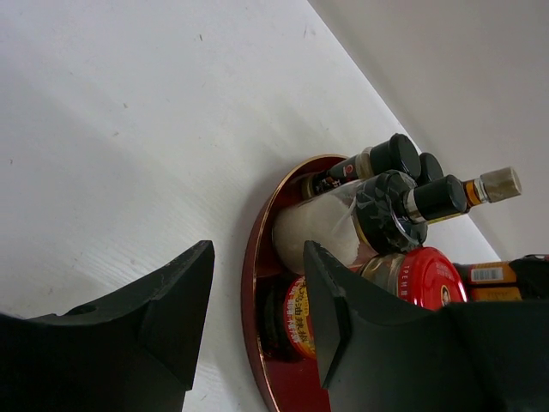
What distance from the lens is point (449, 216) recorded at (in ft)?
0.687

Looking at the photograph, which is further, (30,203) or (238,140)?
(238,140)

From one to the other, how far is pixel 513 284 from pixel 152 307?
1.535 feet

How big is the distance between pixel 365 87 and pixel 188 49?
31.1 cm

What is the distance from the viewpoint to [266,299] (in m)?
0.237

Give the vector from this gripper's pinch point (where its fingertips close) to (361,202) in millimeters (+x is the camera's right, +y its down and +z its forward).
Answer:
(67, -22, 75)

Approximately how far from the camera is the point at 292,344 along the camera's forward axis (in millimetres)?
217

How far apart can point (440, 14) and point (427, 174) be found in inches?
11.51

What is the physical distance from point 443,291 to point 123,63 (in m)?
0.258

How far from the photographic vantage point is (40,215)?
0.183 meters

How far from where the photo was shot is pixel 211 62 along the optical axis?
0.995 feet

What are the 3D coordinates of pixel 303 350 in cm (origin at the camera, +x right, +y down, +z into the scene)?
(2.3, 9.0, 21.4)

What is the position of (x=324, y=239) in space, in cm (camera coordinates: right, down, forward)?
(4.3, 2.2, 25.4)

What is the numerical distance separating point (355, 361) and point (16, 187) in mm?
196

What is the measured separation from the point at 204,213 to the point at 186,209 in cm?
1.5

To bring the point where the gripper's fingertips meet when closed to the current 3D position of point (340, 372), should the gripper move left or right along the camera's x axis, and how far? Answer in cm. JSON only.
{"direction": "right", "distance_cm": 2.1}

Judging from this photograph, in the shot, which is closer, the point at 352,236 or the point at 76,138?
the point at 76,138

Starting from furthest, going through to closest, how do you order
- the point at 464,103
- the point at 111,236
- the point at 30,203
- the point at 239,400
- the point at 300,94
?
the point at 464,103 → the point at 300,94 → the point at 239,400 → the point at 111,236 → the point at 30,203

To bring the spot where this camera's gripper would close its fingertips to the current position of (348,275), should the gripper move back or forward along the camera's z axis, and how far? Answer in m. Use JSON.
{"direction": "back", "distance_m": 0.050}

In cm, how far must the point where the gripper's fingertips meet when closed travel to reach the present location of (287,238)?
12.8

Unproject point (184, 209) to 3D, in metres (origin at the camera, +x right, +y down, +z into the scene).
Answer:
(-0.061, -0.001, 0.245)

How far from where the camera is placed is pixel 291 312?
21.5cm

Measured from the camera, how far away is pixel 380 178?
0.739 feet

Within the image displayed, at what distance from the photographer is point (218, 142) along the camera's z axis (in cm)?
28.3

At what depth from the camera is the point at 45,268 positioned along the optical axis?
17.8 cm

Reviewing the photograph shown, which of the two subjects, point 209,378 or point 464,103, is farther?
point 464,103

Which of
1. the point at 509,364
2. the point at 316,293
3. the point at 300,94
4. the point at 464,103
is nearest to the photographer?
the point at 509,364
